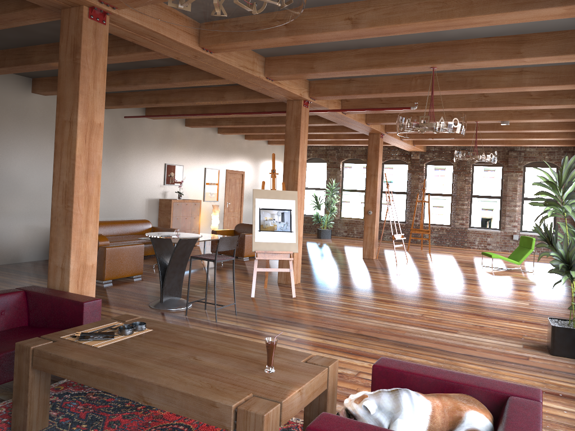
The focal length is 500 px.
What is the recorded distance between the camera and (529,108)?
26.9ft

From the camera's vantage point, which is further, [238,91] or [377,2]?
[238,91]

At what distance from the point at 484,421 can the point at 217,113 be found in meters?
9.28

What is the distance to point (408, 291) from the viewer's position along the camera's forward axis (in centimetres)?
824

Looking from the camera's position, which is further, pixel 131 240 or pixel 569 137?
pixel 569 137

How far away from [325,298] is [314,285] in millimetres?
1031

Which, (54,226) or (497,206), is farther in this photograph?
(497,206)

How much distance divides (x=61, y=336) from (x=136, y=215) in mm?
8770

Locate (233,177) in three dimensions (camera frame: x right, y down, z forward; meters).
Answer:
(-1.64, -0.47, 15.26)

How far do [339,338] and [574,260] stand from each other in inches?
98.1

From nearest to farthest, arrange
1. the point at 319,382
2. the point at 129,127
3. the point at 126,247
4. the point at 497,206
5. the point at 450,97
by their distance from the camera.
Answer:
the point at 319,382, the point at 126,247, the point at 450,97, the point at 129,127, the point at 497,206

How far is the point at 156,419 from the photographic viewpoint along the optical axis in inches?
127

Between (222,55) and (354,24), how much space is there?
6.20 ft

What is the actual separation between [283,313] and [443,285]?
3.91 m

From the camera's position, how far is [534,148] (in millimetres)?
14897

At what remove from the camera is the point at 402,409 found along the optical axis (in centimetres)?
228

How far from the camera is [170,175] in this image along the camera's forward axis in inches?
496

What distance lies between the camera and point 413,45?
594cm

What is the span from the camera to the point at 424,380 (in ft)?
8.78

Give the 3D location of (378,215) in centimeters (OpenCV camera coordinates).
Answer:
(225, 58, 1231)

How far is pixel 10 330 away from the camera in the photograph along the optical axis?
13.1ft

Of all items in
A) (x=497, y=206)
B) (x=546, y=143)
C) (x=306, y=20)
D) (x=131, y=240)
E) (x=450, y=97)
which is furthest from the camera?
(x=497, y=206)

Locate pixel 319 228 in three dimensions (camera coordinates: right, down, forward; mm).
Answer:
(1174, 1295, 18088)
